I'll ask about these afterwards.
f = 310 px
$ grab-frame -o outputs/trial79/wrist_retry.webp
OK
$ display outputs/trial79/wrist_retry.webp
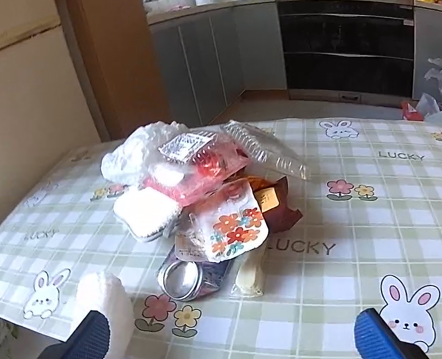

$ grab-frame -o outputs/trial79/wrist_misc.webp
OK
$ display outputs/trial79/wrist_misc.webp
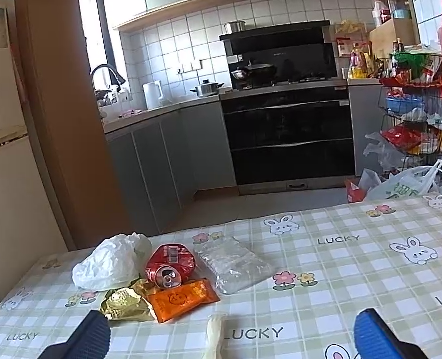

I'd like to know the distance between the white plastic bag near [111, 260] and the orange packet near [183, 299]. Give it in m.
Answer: About 0.161 m
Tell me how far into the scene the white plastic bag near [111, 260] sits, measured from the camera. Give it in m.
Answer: About 0.539 m
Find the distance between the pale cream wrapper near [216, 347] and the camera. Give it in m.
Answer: About 0.372 m
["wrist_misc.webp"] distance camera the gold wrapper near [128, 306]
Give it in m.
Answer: About 0.491 m
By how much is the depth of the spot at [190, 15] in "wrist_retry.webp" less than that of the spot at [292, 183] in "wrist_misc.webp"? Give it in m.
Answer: 0.783 m
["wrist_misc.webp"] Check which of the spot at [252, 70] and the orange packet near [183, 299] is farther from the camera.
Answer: The spot at [252, 70]
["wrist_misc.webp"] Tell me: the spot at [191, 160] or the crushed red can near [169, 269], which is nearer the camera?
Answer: The crushed red can near [169, 269]
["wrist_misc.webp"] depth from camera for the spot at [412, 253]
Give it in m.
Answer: About 0.490 m
